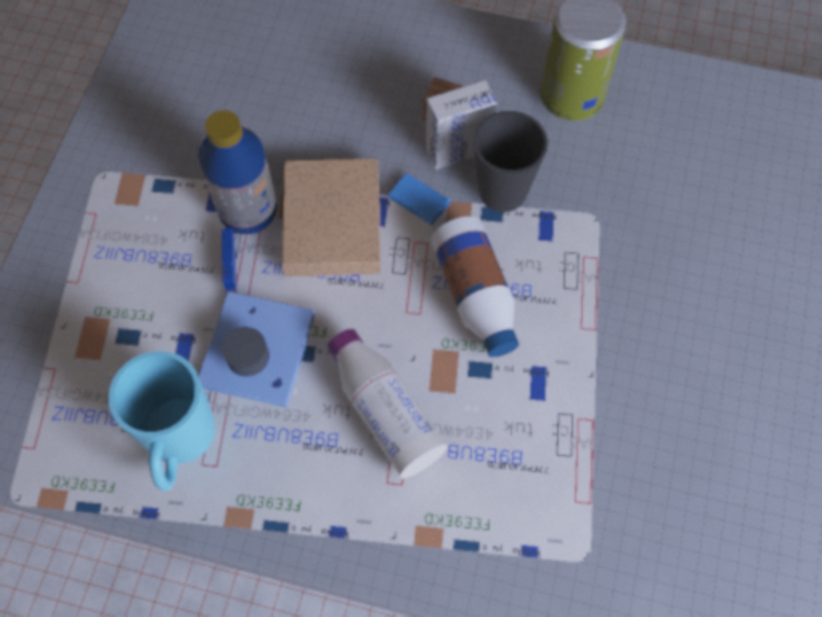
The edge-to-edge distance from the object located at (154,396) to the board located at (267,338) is 0.9 cm.
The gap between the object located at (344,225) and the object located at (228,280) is 4.6 cm.
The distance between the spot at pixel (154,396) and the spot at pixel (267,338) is 11.2 cm.
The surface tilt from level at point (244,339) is 0°.
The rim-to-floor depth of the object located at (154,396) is 9.1 cm.
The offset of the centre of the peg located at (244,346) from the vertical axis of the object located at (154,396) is 8.7 cm.
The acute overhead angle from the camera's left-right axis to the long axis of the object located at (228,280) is 84°.
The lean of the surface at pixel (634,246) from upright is 90°.
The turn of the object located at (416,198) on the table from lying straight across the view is 36°.
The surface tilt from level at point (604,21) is 0°.
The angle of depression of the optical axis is 66°.
